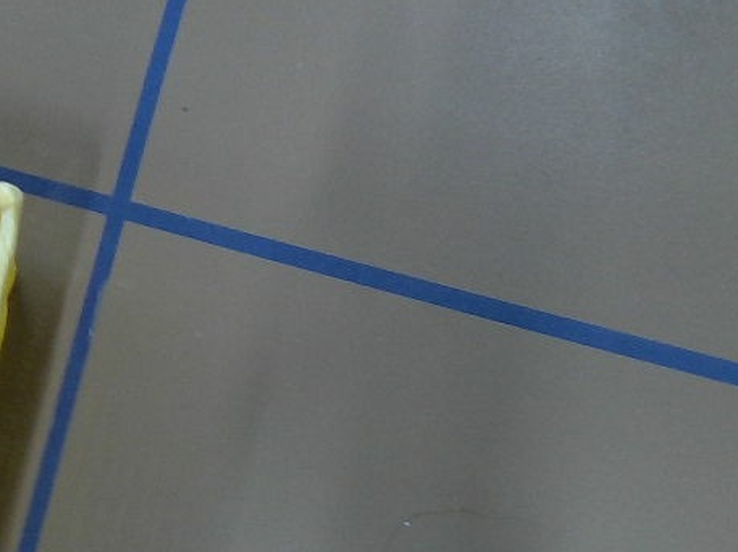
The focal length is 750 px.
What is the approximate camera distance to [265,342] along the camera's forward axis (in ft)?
1.181

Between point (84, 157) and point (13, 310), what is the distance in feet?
0.291

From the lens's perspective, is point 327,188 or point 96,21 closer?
point 327,188

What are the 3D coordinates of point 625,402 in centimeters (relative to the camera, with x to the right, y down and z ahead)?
(11.3, 5.6, 32.8)

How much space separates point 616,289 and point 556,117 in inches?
3.31

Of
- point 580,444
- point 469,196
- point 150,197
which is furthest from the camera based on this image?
point 150,197

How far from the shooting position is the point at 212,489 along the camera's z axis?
0.354 metres

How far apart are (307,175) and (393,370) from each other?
0.343ft

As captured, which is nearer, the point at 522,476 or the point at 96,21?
the point at 522,476

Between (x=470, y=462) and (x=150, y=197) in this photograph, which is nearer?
(x=470, y=462)

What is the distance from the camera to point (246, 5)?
1.258 feet

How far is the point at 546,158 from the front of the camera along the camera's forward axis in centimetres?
34.6

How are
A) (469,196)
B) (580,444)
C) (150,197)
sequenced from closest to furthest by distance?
(580,444), (469,196), (150,197)

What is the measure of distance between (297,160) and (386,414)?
131 mm

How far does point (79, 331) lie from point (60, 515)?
9.2 centimetres

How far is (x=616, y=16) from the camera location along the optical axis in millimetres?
347

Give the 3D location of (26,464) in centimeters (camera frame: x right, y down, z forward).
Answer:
(-17.4, 9.6, 37.4)

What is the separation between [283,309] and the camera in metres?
0.361

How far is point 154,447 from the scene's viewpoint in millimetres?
362

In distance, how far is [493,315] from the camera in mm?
343

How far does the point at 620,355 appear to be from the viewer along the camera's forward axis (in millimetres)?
330

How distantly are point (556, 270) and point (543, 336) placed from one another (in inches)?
1.21

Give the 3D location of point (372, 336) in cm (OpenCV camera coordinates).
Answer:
(0.2, 2.9, 35.1)
